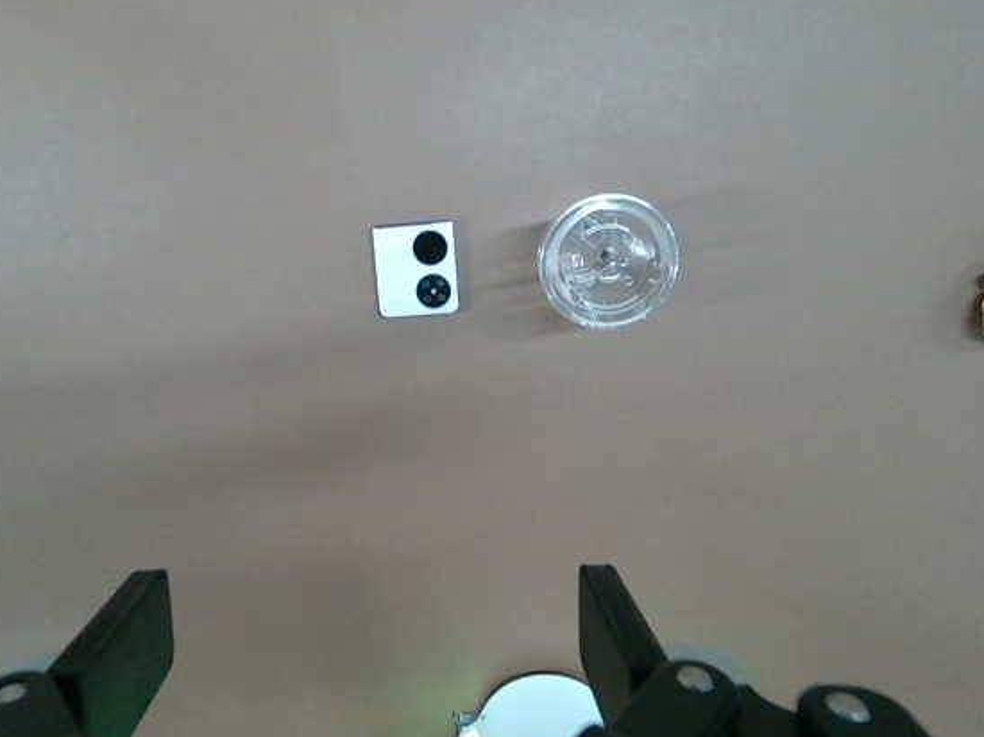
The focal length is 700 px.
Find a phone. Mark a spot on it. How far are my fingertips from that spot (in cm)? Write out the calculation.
Where the fingertips would meet: at (375, 578), depth ≈ 16.4 cm
Phone: at (417, 269), depth ≈ 64.5 cm
Forward = object depth − fingertip depth = 64.5 − 16.4 = 48.1 cm
Right of the fingertips ≈ 0.8 cm
Down from the fingertips ≈ -11.3 cm
Total distance = √(forward² + right² + down²) = √(48.1² + 0.8² + (-11.3)²) = 49.4 cm
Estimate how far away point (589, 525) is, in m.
0.681
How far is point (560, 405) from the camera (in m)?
0.661
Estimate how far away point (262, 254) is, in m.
0.656
